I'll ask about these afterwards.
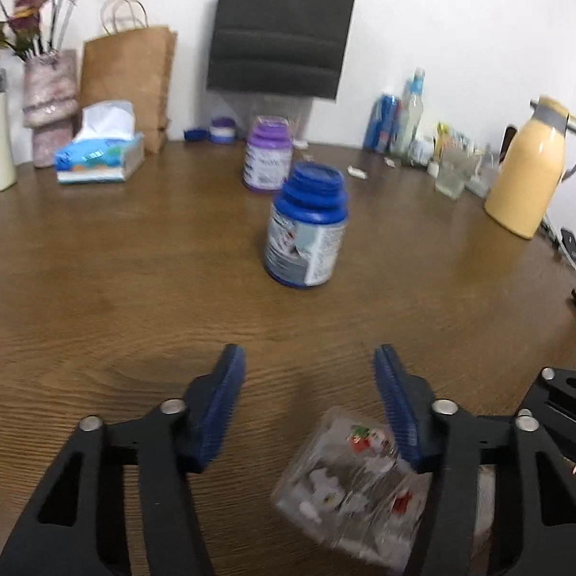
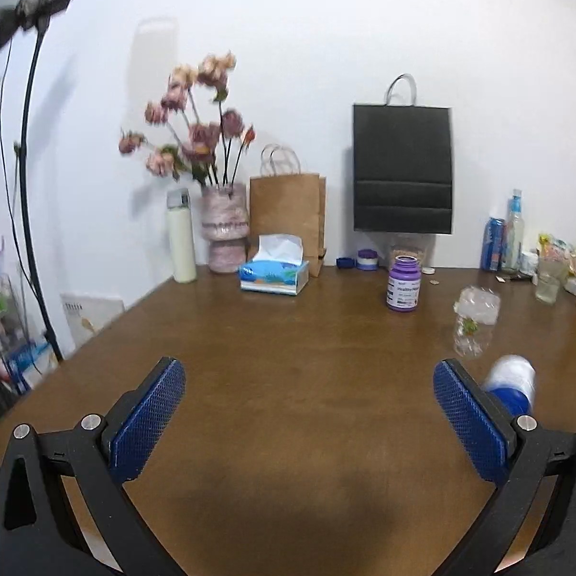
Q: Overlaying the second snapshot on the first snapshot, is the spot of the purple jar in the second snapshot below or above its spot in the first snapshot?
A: below
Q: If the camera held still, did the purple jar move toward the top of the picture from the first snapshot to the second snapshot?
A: no
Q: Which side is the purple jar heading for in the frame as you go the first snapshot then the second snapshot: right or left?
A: right
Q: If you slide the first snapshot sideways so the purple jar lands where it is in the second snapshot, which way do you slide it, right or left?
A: right
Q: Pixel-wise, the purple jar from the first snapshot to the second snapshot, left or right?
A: right
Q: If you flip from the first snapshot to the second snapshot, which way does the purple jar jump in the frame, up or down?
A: down
